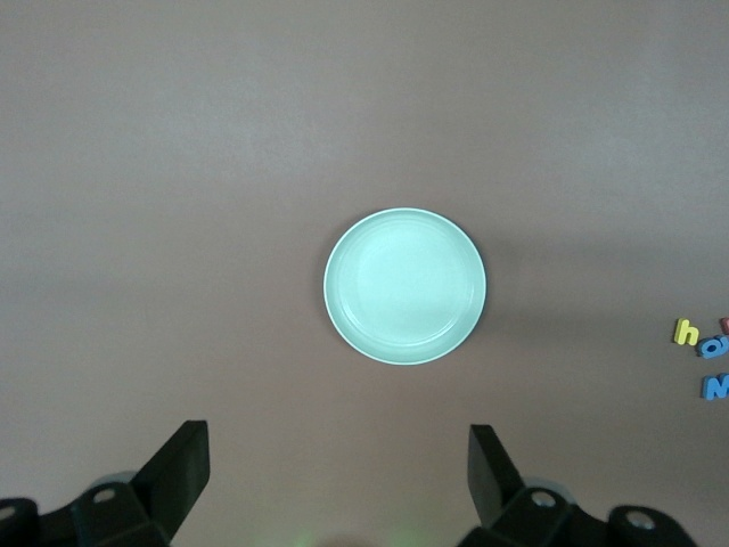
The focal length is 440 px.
The spot at pixel x=87, y=348 has a depth from the camera of 61.0 centimeters.
The image puts the spot at pixel x=34, y=189 at a depth of 56.4 centimeters.
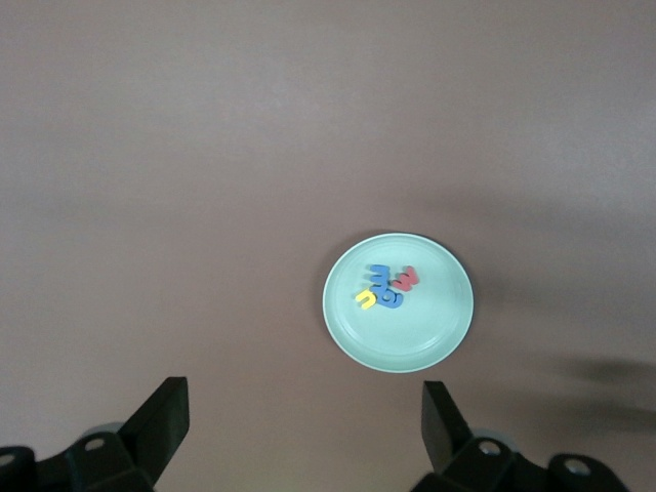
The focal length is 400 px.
The spot at pixel x=497, y=155 has a depth from the camera of 49.5 centimeters.
The image puts the spot at pixel x=631, y=288 at a depth of 51.6 centimeters.
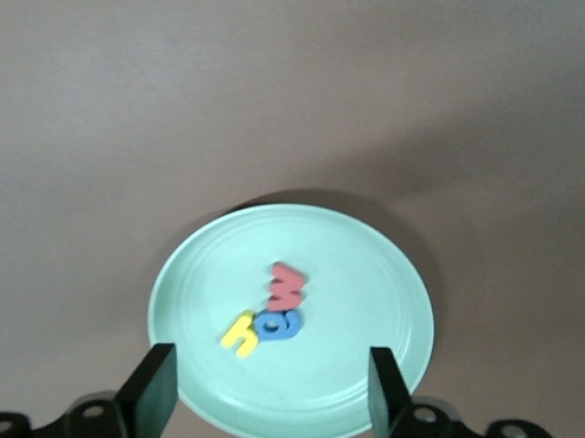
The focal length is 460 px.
The spot at pixel x=157, y=433 has a depth from the camera of 14.0 centimeters.
The image puts the spot at pixel x=426, y=100 at a depth of 28.6 centimeters.
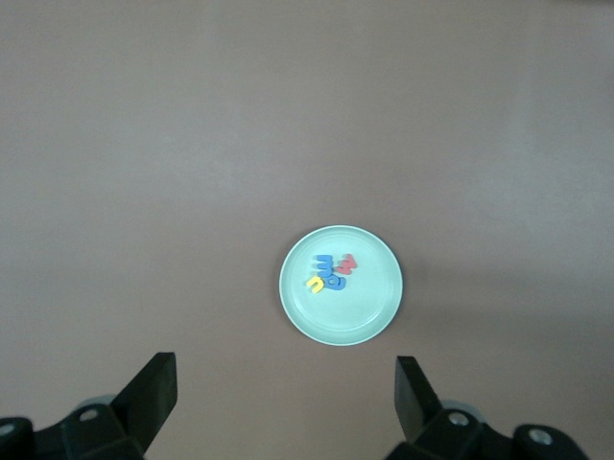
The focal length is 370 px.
The spot at pixel x=366, y=249 has a depth from the camera of 61.6 centimeters.
The image puts the spot at pixel x=231, y=149 at a depth of 62.1 centimeters.
